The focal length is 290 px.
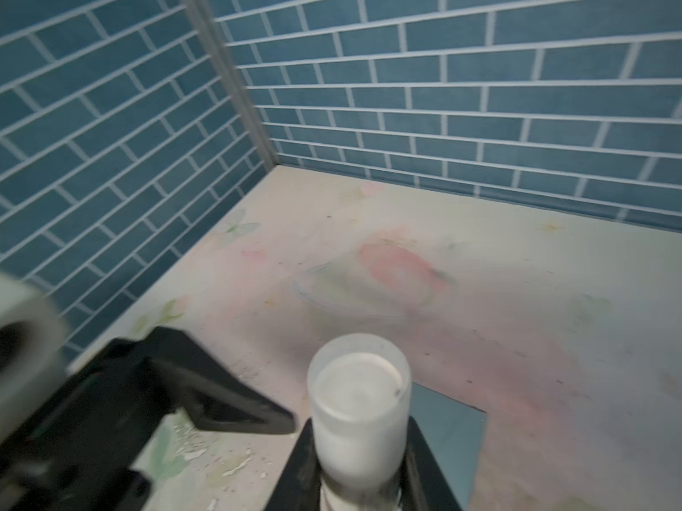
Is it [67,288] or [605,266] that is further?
[67,288]

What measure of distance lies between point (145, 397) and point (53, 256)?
568 millimetres

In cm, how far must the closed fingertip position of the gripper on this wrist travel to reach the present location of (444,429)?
27.5

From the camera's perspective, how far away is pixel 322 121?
656mm

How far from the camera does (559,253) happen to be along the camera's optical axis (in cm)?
40.3

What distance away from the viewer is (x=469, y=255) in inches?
17.56

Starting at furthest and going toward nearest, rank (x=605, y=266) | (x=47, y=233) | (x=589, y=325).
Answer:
(x=47, y=233) → (x=605, y=266) → (x=589, y=325)

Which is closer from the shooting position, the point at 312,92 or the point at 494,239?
the point at 494,239

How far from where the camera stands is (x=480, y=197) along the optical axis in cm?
54.9

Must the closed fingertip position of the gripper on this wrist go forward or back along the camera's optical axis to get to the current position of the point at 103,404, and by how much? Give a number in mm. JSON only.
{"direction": "forward", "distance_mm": 38}

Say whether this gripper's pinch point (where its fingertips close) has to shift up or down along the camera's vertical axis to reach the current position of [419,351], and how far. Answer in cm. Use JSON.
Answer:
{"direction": "down", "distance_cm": 6.6}

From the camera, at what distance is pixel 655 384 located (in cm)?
27.8

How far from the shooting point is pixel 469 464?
0.28 meters

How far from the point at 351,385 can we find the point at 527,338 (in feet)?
1.21

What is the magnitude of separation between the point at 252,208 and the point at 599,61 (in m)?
0.65

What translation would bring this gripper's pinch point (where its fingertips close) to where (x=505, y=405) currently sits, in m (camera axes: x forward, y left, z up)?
(0.214, -0.180, -0.103)

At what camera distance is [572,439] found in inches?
10.66

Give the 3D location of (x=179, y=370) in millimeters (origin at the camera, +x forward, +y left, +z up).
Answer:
(146, 80, -54)

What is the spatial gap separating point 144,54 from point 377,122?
17.98 inches

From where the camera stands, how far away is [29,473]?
109 millimetres

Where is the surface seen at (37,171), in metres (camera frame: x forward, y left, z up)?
(0.505, 0.492, 0.127)

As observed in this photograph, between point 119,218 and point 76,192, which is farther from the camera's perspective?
point 119,218

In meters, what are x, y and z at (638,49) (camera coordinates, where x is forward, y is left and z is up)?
(0.306, -0.326, 0.212)

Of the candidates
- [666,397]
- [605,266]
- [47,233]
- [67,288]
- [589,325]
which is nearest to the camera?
[666,397]

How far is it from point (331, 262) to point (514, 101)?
0.36 m

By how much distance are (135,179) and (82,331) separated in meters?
0.30

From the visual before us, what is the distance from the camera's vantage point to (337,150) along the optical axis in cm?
69.1
